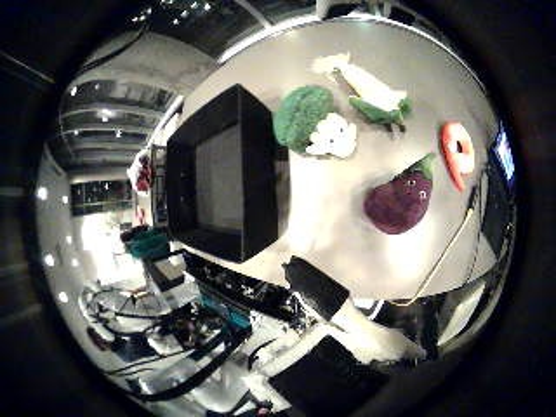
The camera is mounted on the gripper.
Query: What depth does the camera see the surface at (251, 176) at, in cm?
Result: Roughly 23.6cm from the viewpoint.
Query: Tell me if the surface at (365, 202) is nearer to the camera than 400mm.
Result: Yes
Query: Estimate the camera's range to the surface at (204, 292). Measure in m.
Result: 0.497m or so.
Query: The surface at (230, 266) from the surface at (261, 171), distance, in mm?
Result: It comes to 397mm.
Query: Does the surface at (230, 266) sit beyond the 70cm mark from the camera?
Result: No
